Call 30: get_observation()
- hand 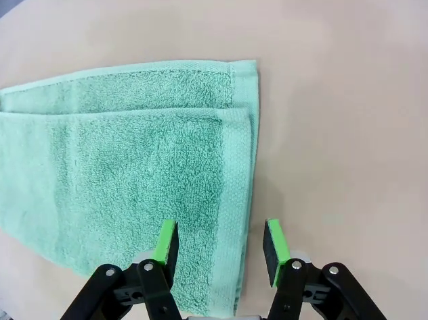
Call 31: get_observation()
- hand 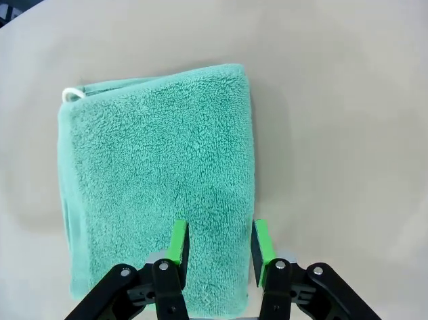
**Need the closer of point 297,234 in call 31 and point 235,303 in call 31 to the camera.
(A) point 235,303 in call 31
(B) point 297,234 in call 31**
A

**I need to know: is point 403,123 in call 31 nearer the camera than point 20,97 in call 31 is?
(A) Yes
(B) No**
A

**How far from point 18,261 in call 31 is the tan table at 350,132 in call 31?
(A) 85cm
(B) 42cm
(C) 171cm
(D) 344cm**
B

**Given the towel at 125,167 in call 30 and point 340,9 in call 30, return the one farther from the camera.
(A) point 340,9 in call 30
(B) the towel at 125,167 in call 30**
B

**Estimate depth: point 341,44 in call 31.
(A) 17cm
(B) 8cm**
A

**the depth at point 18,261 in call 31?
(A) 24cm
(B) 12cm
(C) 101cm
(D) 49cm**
A

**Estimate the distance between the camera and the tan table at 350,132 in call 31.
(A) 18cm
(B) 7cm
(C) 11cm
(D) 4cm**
A

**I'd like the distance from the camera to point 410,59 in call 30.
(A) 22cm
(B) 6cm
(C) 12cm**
C

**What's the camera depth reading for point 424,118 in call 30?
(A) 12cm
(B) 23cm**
A

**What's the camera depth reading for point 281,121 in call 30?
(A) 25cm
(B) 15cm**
B

